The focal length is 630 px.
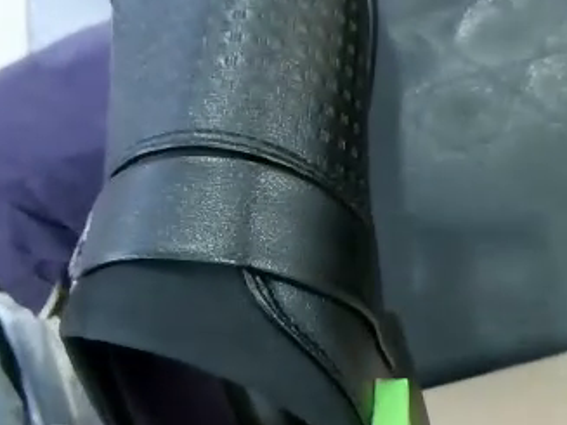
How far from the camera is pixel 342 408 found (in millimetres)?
126

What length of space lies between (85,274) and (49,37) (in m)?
1.85

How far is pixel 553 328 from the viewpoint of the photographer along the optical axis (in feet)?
0.92

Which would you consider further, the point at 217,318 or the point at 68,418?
the point at 68,418

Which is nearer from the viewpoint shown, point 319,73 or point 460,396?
point 319,73

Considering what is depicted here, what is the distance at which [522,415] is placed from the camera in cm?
33.8

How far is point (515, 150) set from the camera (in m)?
0.28

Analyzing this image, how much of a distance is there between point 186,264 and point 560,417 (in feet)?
0.96

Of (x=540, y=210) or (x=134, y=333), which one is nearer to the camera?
(x=134, y=333)

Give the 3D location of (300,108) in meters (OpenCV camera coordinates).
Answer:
(0.004, -0.024, 0.143)

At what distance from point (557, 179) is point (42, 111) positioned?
62.5cm

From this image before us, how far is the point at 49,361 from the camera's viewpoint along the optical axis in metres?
1.48

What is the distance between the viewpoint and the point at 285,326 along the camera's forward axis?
125mm

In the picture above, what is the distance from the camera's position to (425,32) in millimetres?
288

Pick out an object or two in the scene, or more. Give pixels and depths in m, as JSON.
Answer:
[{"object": "held shoe", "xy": [241, 84], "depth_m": 0.140}]

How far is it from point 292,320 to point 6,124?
711mm

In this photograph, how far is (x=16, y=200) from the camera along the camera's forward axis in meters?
0.79

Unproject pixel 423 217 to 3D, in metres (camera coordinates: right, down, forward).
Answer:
(0.067, 0.002, 0.296)
